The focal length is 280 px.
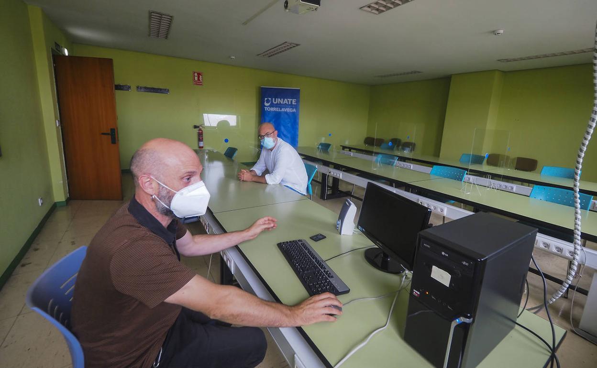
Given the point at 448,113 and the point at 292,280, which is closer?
the point at 292,280

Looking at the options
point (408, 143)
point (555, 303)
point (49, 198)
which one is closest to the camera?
point (555, 303)

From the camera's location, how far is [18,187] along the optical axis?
2709mm

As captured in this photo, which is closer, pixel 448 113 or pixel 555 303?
pixel 555 303

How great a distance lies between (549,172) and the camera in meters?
4.11

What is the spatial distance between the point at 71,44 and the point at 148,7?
9.76ft

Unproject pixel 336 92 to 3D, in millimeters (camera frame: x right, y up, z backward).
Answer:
(1194, 2876, -8750)

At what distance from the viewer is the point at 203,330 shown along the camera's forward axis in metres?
1.21

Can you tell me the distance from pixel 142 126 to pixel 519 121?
26.6ft

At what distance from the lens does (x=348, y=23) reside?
11.7 feet

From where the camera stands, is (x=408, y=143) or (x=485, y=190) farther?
(x=408, y=143)

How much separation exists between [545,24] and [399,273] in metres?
3.87

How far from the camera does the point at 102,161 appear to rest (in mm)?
4293

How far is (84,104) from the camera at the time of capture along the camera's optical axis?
4105 millimetres

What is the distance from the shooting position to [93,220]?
11.6 feet

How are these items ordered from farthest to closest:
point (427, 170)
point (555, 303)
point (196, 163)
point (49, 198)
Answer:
point (427, 170) > point (49, 198) > point (555, 303) > point (196, 163)

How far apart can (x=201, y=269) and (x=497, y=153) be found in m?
4.87

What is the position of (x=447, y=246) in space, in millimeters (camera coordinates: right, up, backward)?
(390, -165, -729)

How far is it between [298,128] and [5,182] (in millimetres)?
6416

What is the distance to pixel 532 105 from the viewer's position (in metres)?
5.70

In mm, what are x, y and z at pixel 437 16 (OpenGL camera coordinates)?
(1603, 1927, -3203)

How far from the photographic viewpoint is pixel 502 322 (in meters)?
0.85

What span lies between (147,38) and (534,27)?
18.6 feet
